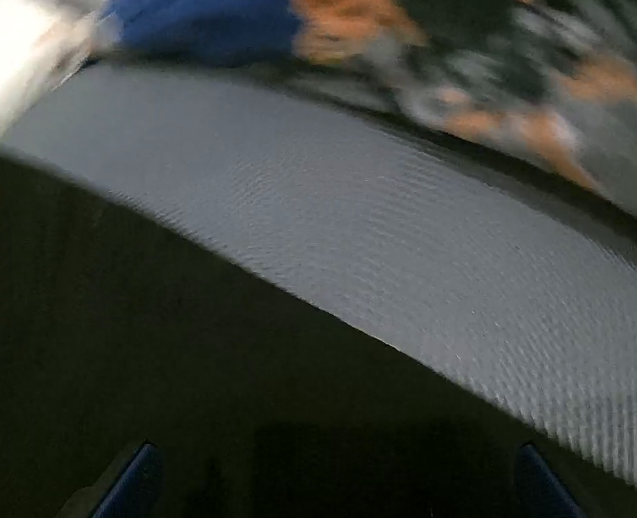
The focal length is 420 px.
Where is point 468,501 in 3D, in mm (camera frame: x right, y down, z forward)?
(50, 80, 117)

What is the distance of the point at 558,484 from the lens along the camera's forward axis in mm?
77

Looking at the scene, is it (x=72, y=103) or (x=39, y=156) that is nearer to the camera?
(x=39, y=156)

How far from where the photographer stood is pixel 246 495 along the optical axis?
5.17 inches

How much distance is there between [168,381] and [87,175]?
187 mm

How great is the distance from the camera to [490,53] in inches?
6.58

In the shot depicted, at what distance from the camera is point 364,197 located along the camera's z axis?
7.96 inches

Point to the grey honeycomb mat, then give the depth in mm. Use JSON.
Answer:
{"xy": [409, 212], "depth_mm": 192}

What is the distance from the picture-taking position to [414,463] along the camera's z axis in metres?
0.129

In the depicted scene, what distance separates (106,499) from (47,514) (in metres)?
0.110

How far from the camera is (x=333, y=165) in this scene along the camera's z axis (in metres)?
0.219

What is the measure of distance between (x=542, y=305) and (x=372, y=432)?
86 millimetres

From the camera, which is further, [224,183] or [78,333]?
[224,183]

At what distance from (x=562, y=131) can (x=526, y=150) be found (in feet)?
0.072

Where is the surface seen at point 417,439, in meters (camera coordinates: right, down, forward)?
(0.034, 0.062, 0.133)

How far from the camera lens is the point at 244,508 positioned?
128 millimetres

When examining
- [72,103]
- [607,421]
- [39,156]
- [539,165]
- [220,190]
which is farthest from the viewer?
[72,103]

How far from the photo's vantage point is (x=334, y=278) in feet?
0.586
